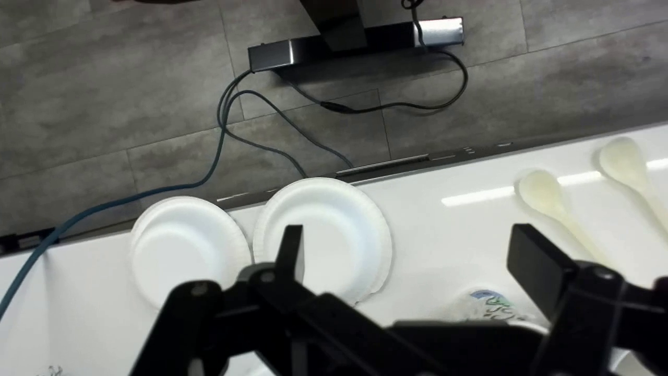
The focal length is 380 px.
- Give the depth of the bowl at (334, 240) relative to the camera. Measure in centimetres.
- 38.0 cm.
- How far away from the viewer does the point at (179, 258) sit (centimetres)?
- 44.9 cm.
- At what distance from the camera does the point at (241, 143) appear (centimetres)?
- 126.8 cm.
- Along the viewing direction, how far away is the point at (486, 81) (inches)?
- 43.9 in.
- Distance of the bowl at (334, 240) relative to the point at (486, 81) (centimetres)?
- 93.0 cm.
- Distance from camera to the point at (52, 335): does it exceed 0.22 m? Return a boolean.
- True
